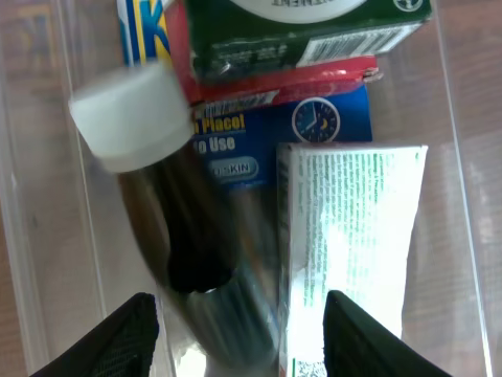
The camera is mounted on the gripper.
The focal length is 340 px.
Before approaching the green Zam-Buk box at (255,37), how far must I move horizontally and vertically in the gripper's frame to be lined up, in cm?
Move the gripper 0.7 cm right and 6.9 cm up.
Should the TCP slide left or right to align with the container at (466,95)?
Easy: right.
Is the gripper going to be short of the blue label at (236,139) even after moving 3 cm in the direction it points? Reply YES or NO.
YES
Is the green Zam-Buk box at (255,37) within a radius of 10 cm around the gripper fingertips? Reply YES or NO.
YES
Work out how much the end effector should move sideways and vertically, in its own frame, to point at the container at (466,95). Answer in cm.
The in-plane displacement from the gripper axis to the container at (466,95) amounts to 12.7 cm right and 3.8 cm up.
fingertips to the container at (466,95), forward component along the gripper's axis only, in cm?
11.4 cm forward.
